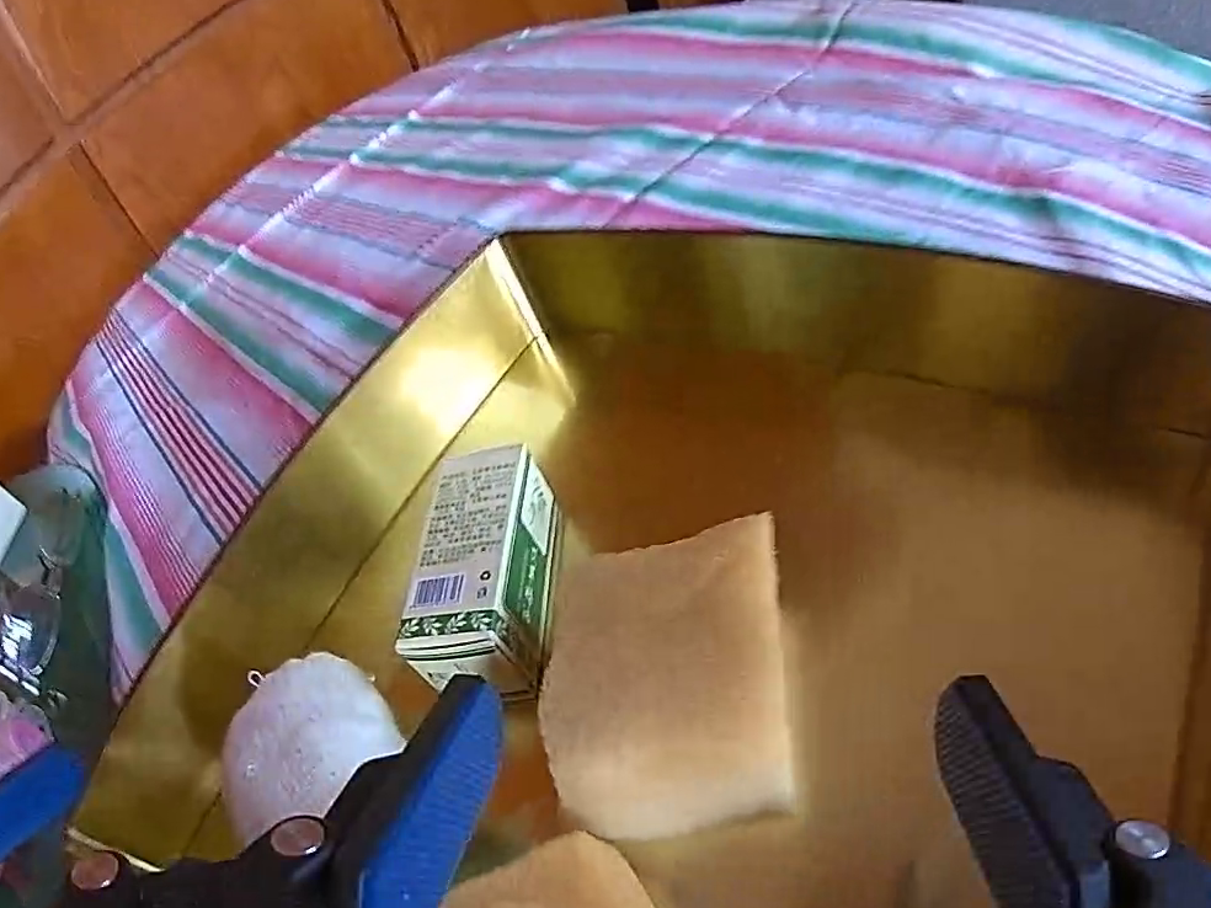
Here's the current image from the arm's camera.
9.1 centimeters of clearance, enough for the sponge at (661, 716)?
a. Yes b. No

a

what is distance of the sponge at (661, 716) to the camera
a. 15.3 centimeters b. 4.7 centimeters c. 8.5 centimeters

a

